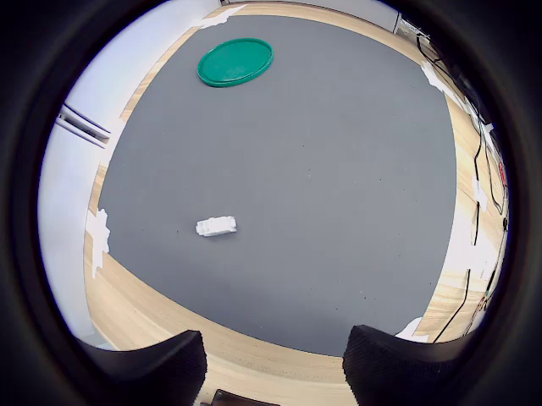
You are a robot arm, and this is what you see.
Q1. What's the z-distance of the point at (278, 359) from the camera? Reply in plain English.
A1. The camera is 17.4cm from the point at (278, 359).

Q2. Can you measure the point at (296, 232) to the point at (174, 126)? Reply in plain English.
A2. About 15.5cm, straight-line.

Q3. Estimate depth: the point at (174, 126). Reply in plain English.
A3. Estimated at 20.5cm.

Q4. 11cm — is the point at (296, 232) closer than that to the camera?
A4. Nope.

Q5. What's the z-distance of the point at (428, 163) from the camera? Reply in plain English.
A5. It's 17.7cm away.

Q6. Depth to the point at (301, 88), please. Reply in plain English.
A6. Roughly 19.6cm from the viewpoint.

Q7. How far is it from the point at (301, 88) over to the point at (323, 283)? Reply in plain English.
A7. About 17.4cm, straight-line.

Q8. Compute the norm of the vector from the point at (278, 359) to the point at (428, 163). Reply in plain English.
A8. Close to 23.5cm.

